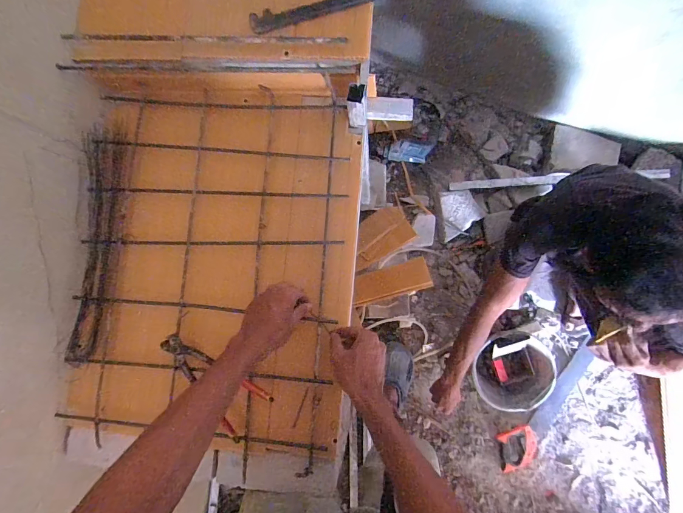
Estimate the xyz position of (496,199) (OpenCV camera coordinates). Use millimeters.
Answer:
(593, -219, 1361)

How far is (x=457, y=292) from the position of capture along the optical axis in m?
1.359

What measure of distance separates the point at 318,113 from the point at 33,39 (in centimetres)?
49.3

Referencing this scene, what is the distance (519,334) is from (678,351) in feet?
1.346

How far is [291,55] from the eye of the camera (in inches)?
24.11

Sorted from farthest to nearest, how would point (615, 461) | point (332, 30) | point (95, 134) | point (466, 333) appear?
point (615, 461), point (466, 333), point (95, 134), point (332, 30)

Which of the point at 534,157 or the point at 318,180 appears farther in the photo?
the point at 534,157

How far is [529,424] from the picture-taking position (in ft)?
4.181

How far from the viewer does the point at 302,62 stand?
2.005 feet

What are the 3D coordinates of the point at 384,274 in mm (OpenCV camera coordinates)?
(157, 65, 1284)

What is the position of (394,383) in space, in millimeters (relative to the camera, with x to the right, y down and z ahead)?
(189, 455, 1278)

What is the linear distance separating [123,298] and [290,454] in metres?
0.435

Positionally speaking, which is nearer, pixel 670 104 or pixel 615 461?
pixel 670 104

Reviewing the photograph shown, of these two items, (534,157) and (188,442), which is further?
(534,157)

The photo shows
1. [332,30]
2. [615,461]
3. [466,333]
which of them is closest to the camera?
[332,30]

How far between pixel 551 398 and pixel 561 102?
109.9cm

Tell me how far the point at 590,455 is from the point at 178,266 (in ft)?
4.968

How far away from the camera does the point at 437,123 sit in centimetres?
147.5

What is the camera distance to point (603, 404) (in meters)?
1.287

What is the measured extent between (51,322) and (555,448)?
1568 millimetres

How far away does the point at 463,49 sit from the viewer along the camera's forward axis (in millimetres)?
1372

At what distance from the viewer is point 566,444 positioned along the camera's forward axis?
4.225ft

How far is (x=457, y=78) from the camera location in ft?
4.670
